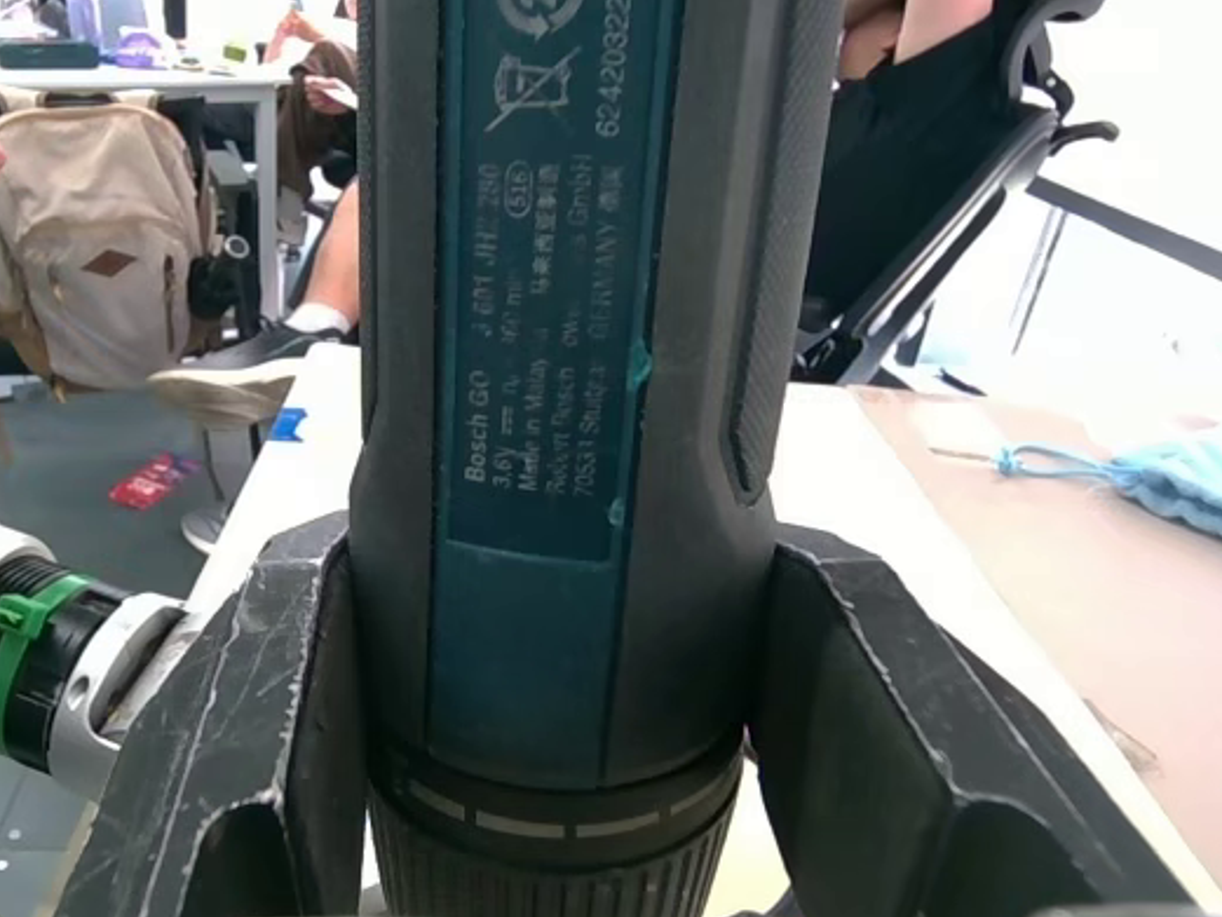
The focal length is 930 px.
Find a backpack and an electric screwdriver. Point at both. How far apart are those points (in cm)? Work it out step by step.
Backpack: pixel (99, 219), depth ~ 118.1 cm
Electric screwdriver: pixel (589, 177), depth ~ 6.1 cm
Offset in the image plane ~ 56.9 cm
Depth offset = 118.1 - 6.1 = 112.0 cm
Total distance = sqrt(offset in the image plane**2 + depth offset**2) = sqrt(56.9**2 + 112.0**2) = 125.6 cm
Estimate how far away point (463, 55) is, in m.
0.061
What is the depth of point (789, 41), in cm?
6.1
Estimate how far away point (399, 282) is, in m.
0.067
